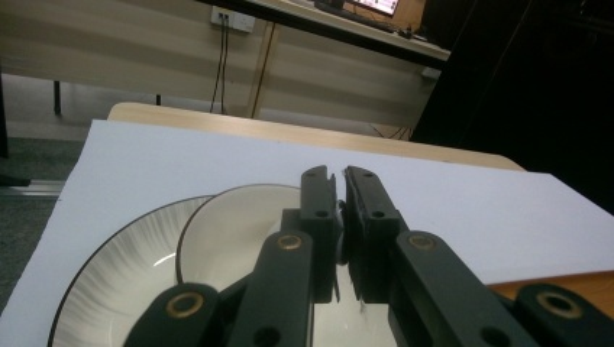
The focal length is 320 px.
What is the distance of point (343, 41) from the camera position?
42.32 inches

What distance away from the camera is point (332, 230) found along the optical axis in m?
0.080

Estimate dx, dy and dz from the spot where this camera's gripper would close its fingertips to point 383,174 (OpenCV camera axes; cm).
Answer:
(9.0, -0.7, 30.0)

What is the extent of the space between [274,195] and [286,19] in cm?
95.9

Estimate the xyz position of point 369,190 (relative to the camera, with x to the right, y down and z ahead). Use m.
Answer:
(0.018, 0.005, 0.093)

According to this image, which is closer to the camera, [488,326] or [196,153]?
[488,326]

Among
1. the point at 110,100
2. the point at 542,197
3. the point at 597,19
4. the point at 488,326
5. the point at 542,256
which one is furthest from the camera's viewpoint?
the point at 110,100

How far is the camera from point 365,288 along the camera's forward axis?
8.1cm

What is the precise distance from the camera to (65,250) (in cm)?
19.9

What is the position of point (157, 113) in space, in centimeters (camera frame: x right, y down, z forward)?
(-20.0, -8.1, 41.8)

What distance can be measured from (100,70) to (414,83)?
1484 mm

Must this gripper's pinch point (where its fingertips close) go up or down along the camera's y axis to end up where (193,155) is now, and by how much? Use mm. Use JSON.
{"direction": "up", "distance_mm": 26}

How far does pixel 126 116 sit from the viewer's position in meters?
0.389

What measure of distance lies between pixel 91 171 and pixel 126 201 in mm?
48

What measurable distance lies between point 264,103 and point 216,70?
276mm

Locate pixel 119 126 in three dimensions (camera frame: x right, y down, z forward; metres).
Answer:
(-0.196, -0.050, 0.326)

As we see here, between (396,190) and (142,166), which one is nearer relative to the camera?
(142,166)

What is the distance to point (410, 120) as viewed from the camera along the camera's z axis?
1.879 meters

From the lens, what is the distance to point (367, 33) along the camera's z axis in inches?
43.76

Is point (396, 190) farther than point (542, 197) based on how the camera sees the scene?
No

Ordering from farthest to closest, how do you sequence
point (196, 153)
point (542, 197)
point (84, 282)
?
point (542, 197) → point (196, 153) → point (84, 282)

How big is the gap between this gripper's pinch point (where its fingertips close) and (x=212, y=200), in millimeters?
80

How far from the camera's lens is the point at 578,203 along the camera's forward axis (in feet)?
1.801

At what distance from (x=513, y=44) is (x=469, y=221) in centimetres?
123.0

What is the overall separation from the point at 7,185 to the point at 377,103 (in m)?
1.608

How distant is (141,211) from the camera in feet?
0.793

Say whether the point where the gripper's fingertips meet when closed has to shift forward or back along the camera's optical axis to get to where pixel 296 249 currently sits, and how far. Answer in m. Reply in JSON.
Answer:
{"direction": "back", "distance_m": 0.044}
